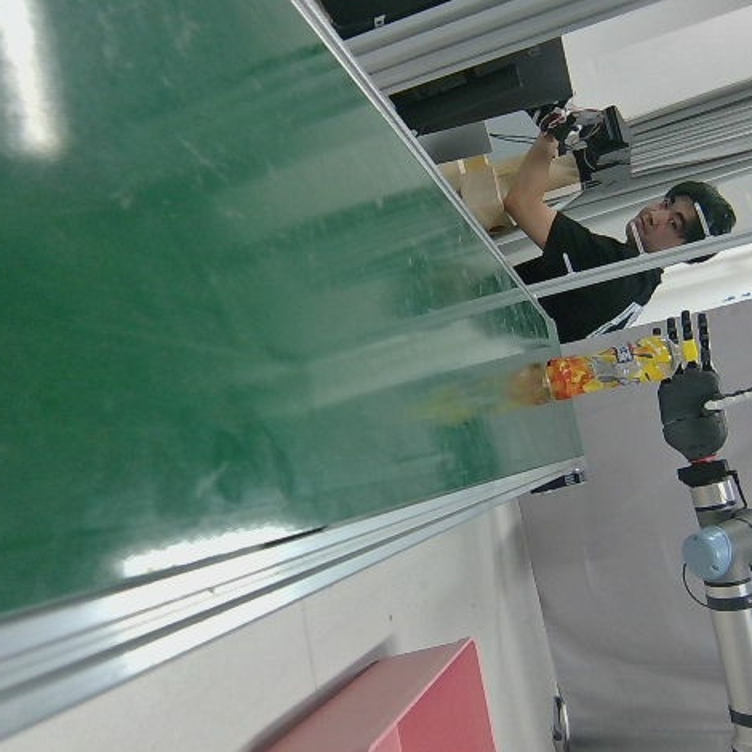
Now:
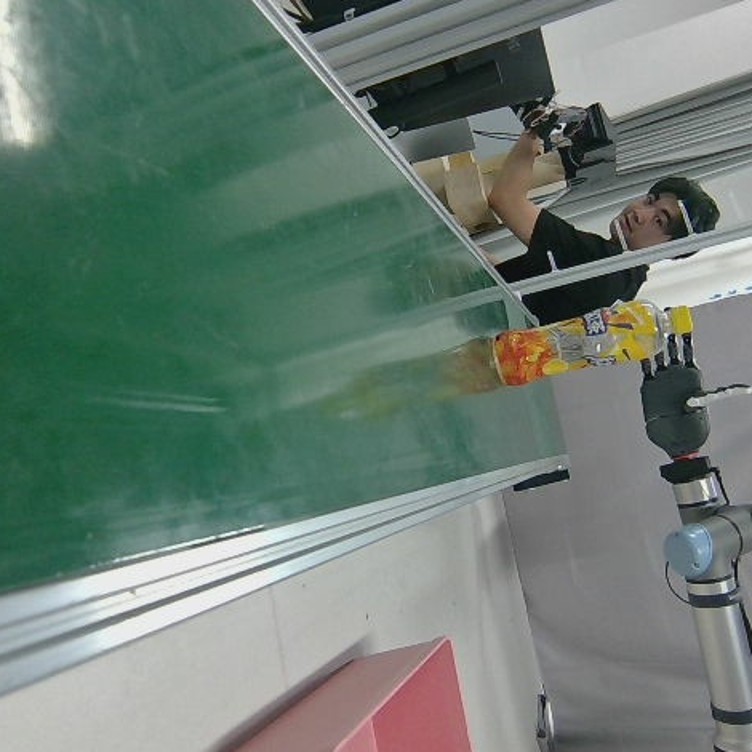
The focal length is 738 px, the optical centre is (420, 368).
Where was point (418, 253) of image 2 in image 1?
[440, 254]
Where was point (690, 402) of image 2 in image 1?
[708, 405]
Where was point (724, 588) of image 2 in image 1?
[742, 591]
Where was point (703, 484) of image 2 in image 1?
[720, 487]
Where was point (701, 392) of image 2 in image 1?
[719, 395]
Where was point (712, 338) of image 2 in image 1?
[729, 340]
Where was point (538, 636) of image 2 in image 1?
[553, 638]
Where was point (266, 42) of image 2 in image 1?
[308, 45]
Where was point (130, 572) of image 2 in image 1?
[209, 572]
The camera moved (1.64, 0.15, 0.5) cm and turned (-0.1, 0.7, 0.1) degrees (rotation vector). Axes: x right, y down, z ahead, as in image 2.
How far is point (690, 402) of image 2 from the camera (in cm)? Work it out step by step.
In image 1: (708, 405)
Lens distortion: small
With the camera's turn undone = (708, 405) rotated by (0.1, -0.7, -0.1) degrees = (698, 403)
Disparity in x = 698 - 690 = 8 px, too small to triangulate
Depth ~ 131.0 cm
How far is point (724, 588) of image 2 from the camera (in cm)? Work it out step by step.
In image 1: (742, 591)
Lens distortion: small
With the camera's turn undone = (742, 591) rotated by (0.1, -0.7, -0.1) degrees = (732, 588)
Disparity in x = 732 - 724 = 8 px, too small to triangulate
Depth ~ 116.2 cm
